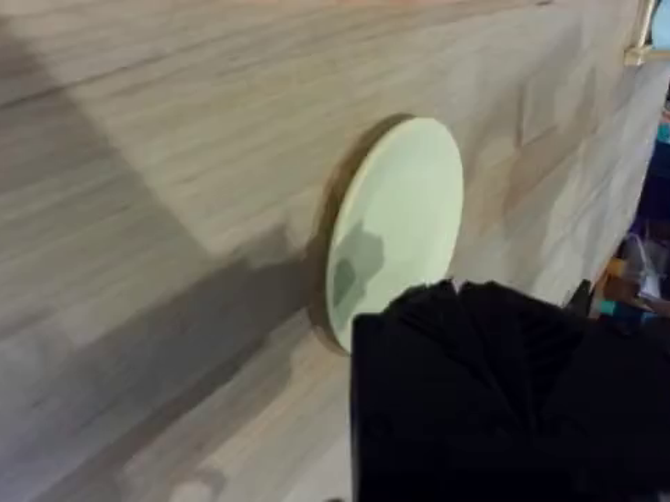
1. Is the plate at <399, 225> or is the surface at <158, 262> the farther one from the camera?
the plate at <399, 225>
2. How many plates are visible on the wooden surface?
There is one plate on the wooden surface.
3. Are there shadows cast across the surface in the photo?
Yes, there are.
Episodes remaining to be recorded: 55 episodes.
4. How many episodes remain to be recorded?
55 episodes
5. How much further from the camera does the surface at <175, 417> appear to be than the surface at <154, 73>?
approx. 3.5cm
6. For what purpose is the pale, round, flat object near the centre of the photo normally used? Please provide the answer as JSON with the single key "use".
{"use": "holding or serving food"}
